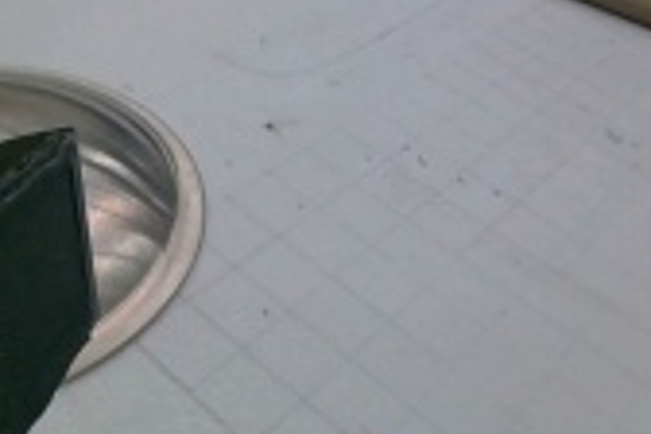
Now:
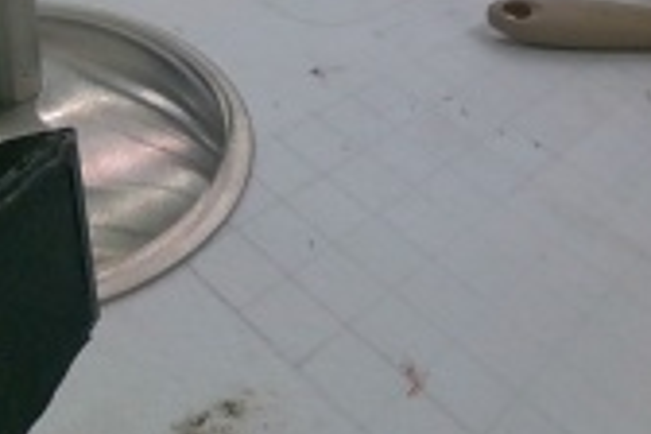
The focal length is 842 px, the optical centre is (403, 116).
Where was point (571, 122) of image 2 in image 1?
[531, 166]
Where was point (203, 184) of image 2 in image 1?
[154, 250]
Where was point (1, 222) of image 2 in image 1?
on the gripper
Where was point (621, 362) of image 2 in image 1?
[586, 422]
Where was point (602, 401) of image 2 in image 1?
out of view
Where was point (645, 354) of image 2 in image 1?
[609, 412]
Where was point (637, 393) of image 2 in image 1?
out of view
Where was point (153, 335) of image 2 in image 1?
[100, 422]
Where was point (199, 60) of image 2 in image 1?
[149, 120]
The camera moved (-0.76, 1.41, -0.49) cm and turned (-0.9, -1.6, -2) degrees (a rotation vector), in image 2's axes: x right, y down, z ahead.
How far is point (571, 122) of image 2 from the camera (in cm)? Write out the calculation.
Same point in image 1: (531, 166)
Lens distortion: small
Corrected for the turn = (531, 166) rotated by (0.9, 1.6, 2) degrees = (553, 158)
Parallax in y = 158 - 122 = 36 px
Pixels from centre = 158 - 116 = 42 px
Depth = (focal length · move down - pixels from centre · move ahead) / parallax = (842 · 1.41 - 42 · (-0.49)) / 36 = (1187.22 - (-20.58)) / 36 = 1207.8 / 36 = 33.5 cm
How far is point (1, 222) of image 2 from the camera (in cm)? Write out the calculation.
Same point in image 1: it moves with the camera, so can't triangulate
Depth by eye ≈ 7.1 cm
